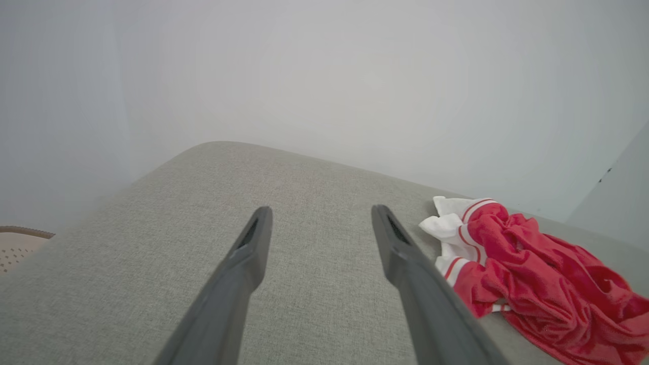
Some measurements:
How far from the camera would you say the point at (526, 178) is?
Roughly 26.9 in
How far is the point at (261, 220) from me, looking through this camera?
Roughly 3.7 in
Tell me how far into the scene the point at (598, 217) sits, measured from the camera.
Roughly 29.8 in
how far the point at (297, 293) from the point at (261, 220)
Roughly 6.8 in
Depth reading at the point at (216, 311)?
Roughly 2.4 in
